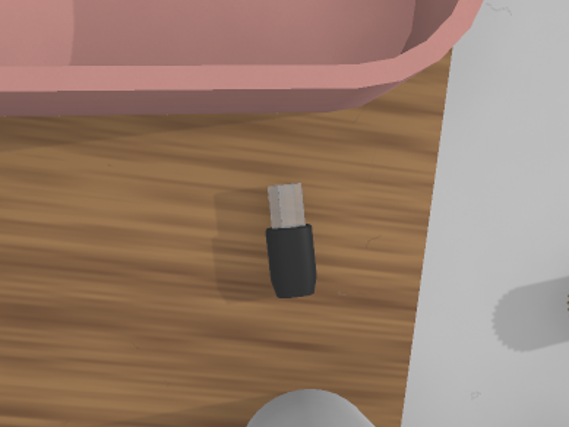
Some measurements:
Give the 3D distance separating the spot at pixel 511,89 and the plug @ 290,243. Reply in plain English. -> approx 101 millimetres
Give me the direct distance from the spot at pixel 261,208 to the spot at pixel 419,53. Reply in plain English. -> Around 86 millimetres.
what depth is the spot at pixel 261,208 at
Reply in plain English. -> Its depth is about 226 millimetres.
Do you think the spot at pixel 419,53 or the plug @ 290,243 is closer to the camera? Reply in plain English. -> The spot at pixel 419,53 sits closer.
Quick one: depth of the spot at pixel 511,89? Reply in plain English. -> It's roughly 228 millimetres from the lens.
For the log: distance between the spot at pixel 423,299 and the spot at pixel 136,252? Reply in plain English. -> Best guess: 107 millimetres.
